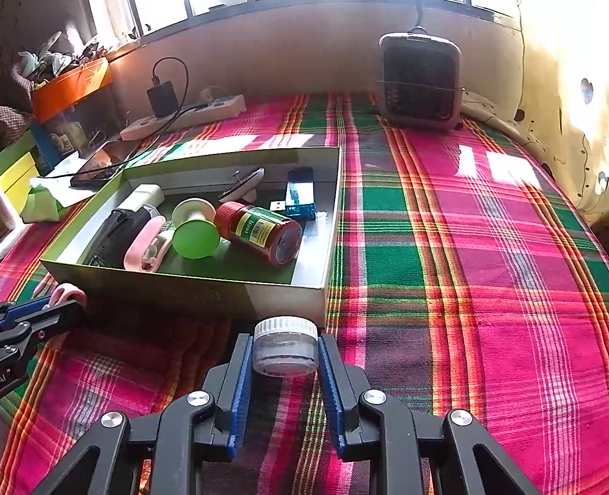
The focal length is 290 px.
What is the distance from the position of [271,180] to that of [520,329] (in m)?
0.228

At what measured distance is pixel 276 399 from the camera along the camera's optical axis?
4.95 inches

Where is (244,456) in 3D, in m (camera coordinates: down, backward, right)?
(0.095, -0.104, -0.026)

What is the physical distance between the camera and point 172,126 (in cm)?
46.2

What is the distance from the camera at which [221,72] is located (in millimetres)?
514

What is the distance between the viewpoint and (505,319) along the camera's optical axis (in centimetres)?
14.1

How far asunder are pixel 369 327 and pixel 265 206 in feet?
0.445

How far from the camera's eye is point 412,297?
162mm

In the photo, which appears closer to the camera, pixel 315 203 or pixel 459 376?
pixel 459 376

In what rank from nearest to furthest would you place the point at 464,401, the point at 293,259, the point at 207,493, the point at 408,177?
the point at 207,493 → the point at 464,401 → the point at 293,259 → the point at 408,177

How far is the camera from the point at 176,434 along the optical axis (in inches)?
2.22

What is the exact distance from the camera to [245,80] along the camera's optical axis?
20.54 inches

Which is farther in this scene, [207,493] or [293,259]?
[293,259]

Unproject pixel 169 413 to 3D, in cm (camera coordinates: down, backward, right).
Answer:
(4.5, -6.4, -3.7)

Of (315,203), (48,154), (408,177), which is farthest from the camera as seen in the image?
(48,154)

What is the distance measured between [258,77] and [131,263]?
0.495 metres

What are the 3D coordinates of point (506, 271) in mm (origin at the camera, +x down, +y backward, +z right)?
(13, -168, 144)

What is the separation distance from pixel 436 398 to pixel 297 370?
2.90 inches

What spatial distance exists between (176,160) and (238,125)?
0.188 metres

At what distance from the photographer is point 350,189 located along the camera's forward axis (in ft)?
0.818

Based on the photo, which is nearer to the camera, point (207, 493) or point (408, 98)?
point (207, 493)

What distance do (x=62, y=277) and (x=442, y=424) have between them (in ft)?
0.895

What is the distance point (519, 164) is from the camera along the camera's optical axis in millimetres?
282
